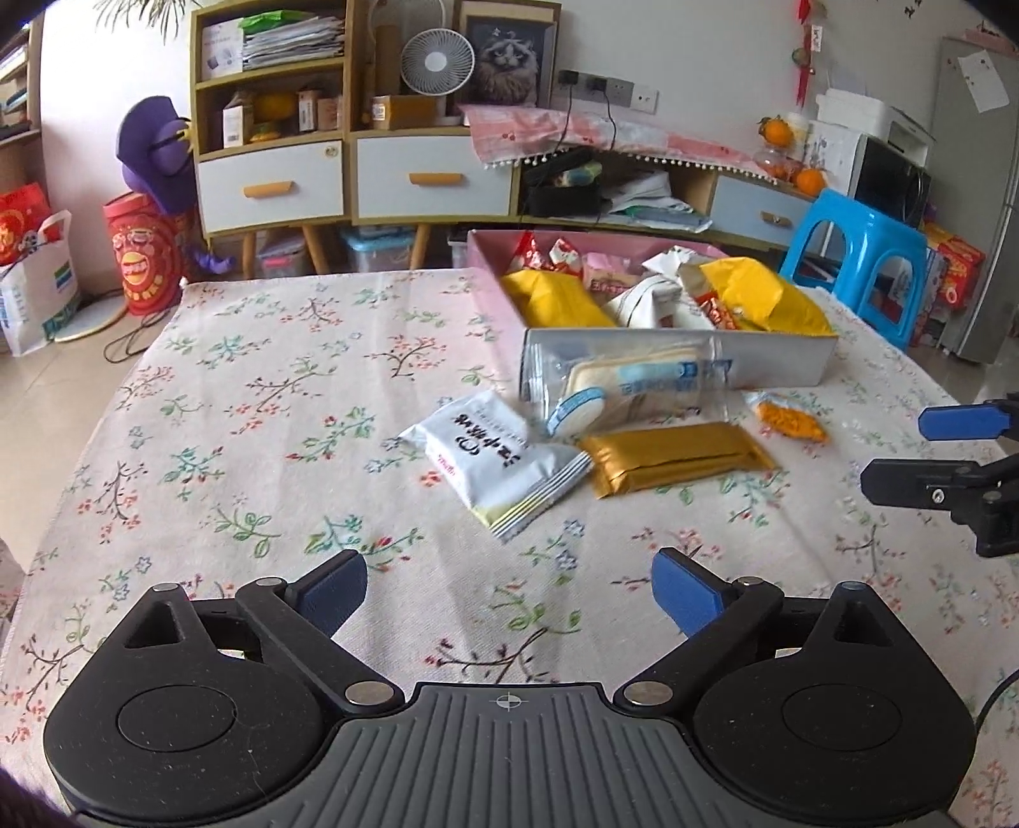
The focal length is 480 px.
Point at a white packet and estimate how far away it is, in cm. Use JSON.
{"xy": [507, 478], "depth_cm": 21.3}
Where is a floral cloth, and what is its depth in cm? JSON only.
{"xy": [504, 133], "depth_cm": 92.1}
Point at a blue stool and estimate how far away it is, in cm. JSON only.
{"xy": [876, 237], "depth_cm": 81.0}
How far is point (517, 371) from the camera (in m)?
0.271
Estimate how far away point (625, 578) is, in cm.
18.8
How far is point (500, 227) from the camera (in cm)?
110.8
